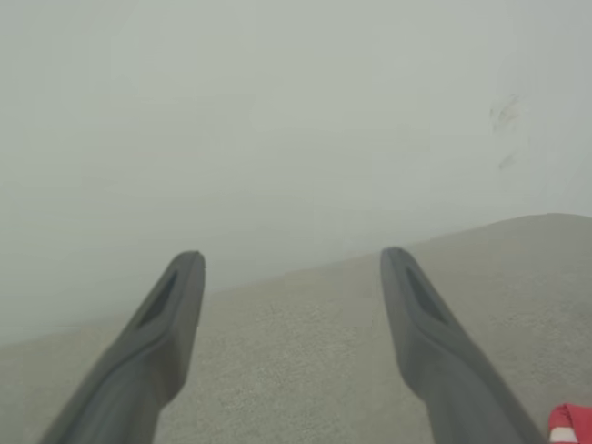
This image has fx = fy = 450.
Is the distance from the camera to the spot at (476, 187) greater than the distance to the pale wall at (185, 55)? yes
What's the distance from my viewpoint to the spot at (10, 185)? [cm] 48.3 cm from the camera.
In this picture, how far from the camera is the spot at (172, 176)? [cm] It's 55.0 cm away.
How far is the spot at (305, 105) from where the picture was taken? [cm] About 59.4 cm from the camera.
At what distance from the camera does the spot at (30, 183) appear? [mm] About 490 mm from the camera.
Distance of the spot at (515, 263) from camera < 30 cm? no
